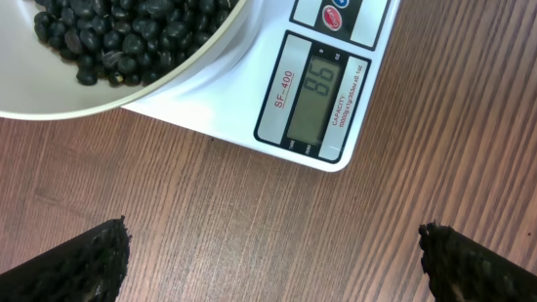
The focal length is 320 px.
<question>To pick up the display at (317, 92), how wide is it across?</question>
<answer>0.8 inches</answer>
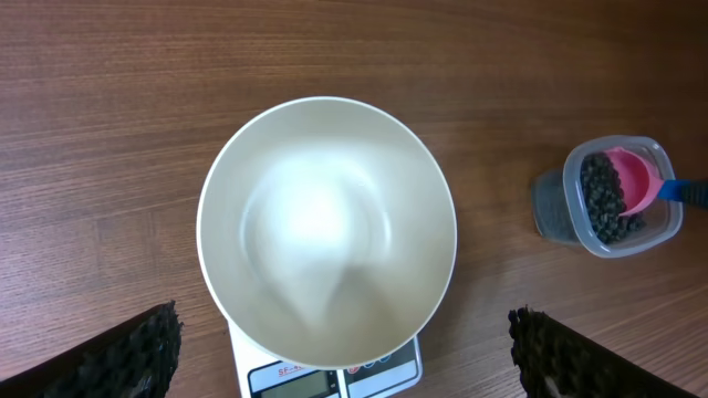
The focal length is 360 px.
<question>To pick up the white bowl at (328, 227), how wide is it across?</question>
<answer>6.5 inches</answer>
